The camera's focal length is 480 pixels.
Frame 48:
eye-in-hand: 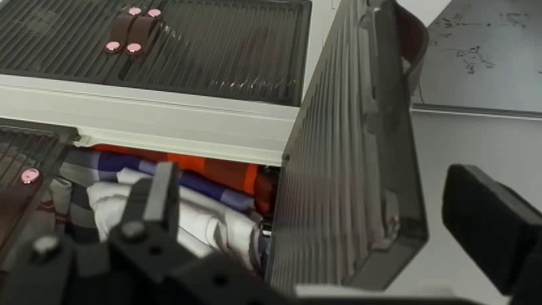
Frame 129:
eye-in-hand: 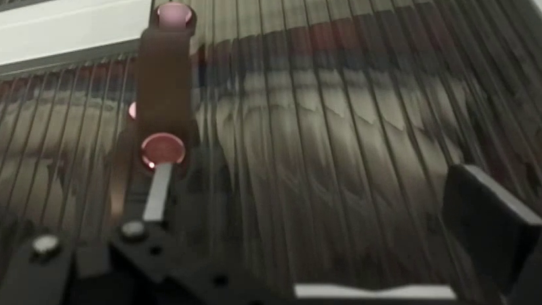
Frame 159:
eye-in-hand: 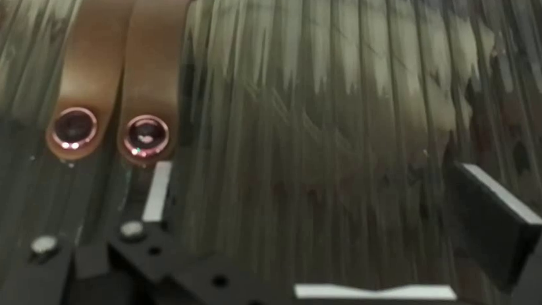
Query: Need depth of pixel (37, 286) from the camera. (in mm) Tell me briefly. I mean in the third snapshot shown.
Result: 92 mm.
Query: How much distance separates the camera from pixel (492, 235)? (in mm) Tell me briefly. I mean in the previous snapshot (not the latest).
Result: That's 144 mm.
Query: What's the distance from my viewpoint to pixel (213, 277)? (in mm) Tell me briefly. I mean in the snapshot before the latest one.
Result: Roughly 93 mm from the viewpoint.
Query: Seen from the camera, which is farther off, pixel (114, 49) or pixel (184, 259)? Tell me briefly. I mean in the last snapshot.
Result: Farther: pixel (114, 49)
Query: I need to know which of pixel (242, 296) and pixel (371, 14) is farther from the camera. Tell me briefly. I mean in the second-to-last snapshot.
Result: That's pixel (371, 14).
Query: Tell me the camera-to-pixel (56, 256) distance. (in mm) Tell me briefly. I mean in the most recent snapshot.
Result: Around 100 mm.
